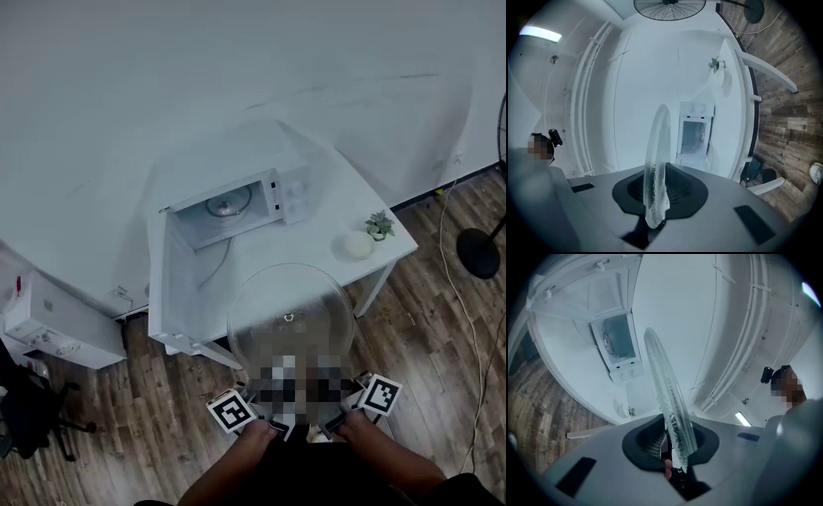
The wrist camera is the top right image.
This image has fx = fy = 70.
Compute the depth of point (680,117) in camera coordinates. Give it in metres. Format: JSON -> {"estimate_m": 0.555}
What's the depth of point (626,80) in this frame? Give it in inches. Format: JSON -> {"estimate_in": 39.2}
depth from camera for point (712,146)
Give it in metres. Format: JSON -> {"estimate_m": 0.473}
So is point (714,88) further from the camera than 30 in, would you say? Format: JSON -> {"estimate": false}
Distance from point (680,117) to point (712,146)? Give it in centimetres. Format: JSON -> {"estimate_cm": 32.1}
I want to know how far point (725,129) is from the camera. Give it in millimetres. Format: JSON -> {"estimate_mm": 309}
